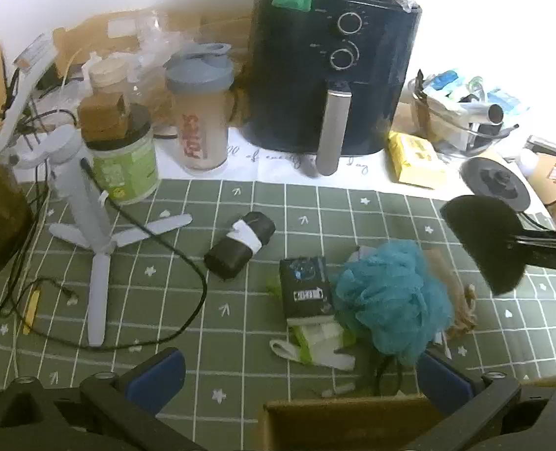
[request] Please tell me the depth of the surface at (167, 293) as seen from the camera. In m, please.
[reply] 0.417
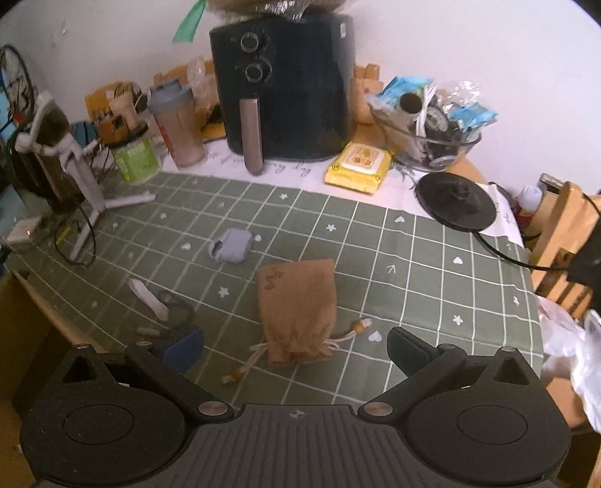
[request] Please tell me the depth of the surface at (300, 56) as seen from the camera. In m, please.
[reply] 0.357
